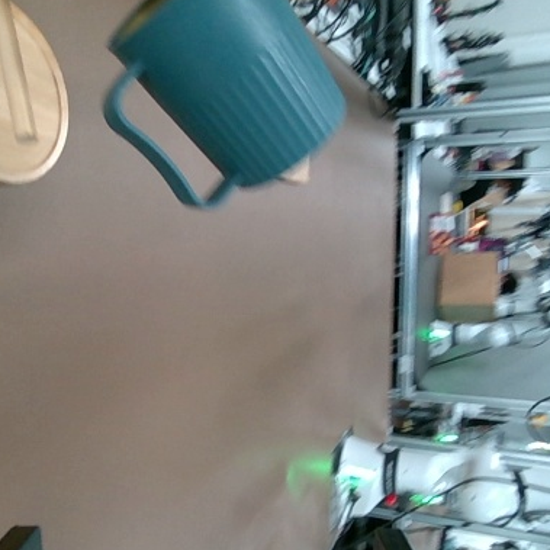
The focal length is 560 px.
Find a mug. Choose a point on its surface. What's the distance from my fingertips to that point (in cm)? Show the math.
Where the fingertips would meet: at (211, 539), depth: about 16.4 cm
Mug: at (218, 45), depth: about 24.1 cm
Ahead = object depth - fingertip depth = 24.1 - 16.4 = 7.7 cm
Right of the fingertips: about -0.2 cm
Down from the fingertips: about -18.4 cm
Total distance = sqrt(ahead^2 + right^2 + down^2) = sqrt(7.7^2 + (-0.2)^2 + (-18.4)^2) = 19.9 cm
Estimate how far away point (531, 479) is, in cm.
127.6
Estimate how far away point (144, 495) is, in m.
0.647
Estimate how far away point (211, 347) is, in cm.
77.9
